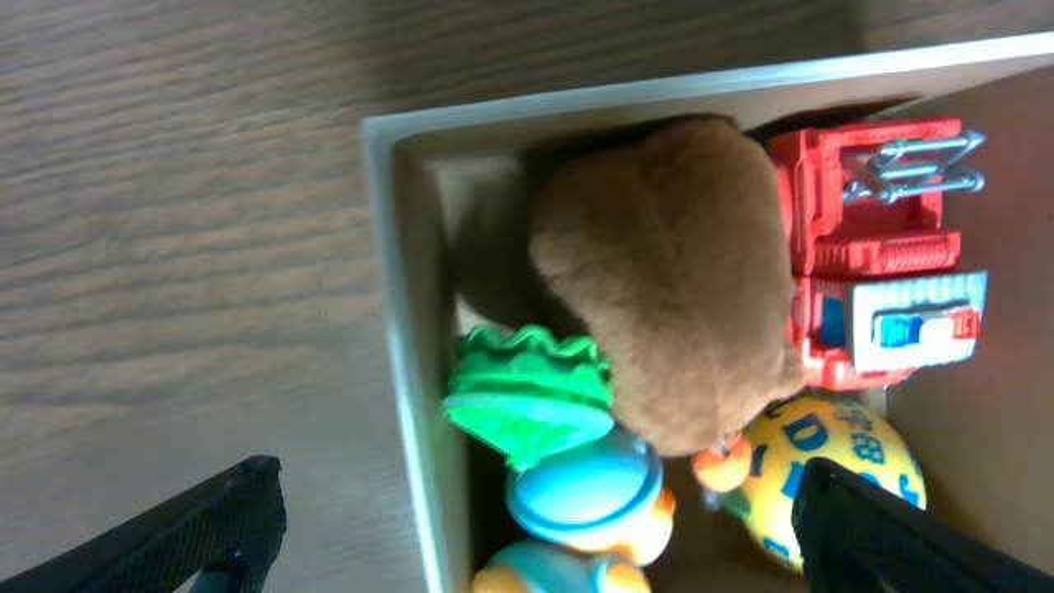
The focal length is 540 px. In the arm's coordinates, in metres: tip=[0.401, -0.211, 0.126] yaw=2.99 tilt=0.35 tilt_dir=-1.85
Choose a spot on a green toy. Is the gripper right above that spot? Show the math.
Green toy: at (529, 401)
Going straight down, the gripper lands at: (519, 405)
Error right in the image: about 0.003 m
Error up in the image: about 0.000 m
Image right, in the arm's axes = (cos(yaw), sin(yaw)) = (cos(2.99), sin(2.99)) = (-0.989, 0.151)
Image up, in the arm's axes = (-sin(yaw), cos(yaw)) = (-0.151, -0.989)
Move = error right * image right + error up * image up = 0.003 * (-0.989, 0.151) + 0.000 * (-0.151, -0.989) = (-0.003, 0.000) m
Goal = tip + move = (0.401, -0.211) + (-0.003, 0.000) = (0.398, -0.211) m
Distance to move = sqrt((-0.003)^2 + 0.000^2) = 0.003 m
Lined up (within 0.02 m)? 0.003 < 0.02, so yes
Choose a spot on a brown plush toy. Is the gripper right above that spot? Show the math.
Brown plush toy: at (661, 256)
Going straight down, the gripper lands at: (519, 405)
Error right in the image: about 0.039 m
Error up in the image: about 0.039 m
Image right, in the arm's axes = (cos(yaw), sin(yaw)) = (cos(2.99), sin(2.99)) = (-0.989, 0.151)
Image up, in the arm's axes = (-sin(yaw), cos(yaw)) = (-0.151, -0.989)
Move = error right * image right + error up * image up = 0.039 * (-0.989, 0.151) + 0.039 * (-0.151, -0.989) = (-0.044, -0.033) m
Goal = tip + move = (0.401, -0.211) + (-0.044, -0.033) = (0.357, -0.244) m
Distance to move = sqrt((-0.044)^2 + (-0.033)^2) = 0.055 m
Lined up (within 0.02 m)? 0.055 >= 0.02, so no
